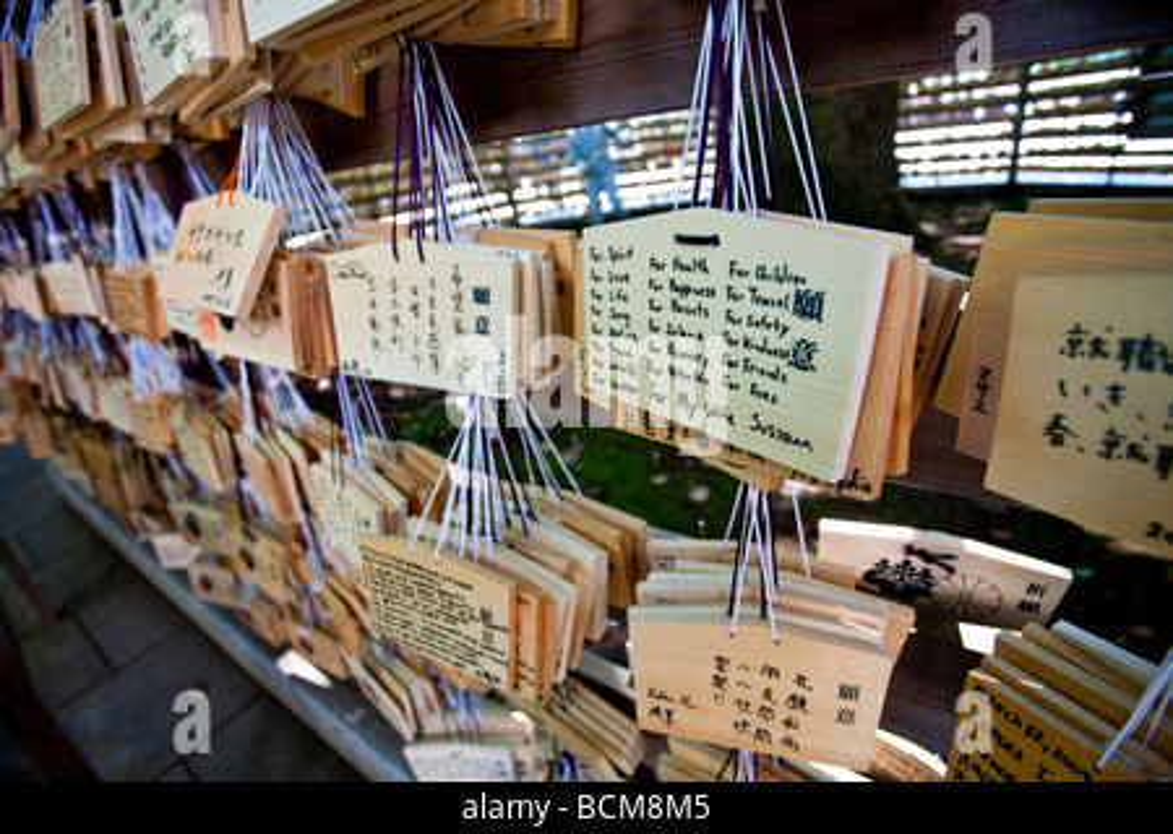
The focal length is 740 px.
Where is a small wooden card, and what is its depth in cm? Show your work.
Pixel: (736, 329)
Opposite edges: (585, 277), (866, 373)
Size in the image = sqrt((866 - 585)^2 + (373 - 277)^2) = 297 px
True size: about 13.0 cm
Distance = focal length * true size / size in the image = 740 * 13.0 / 297 = 32.4 cm
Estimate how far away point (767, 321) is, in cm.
31.1
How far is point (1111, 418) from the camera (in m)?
0.27
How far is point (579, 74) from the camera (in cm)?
45.2
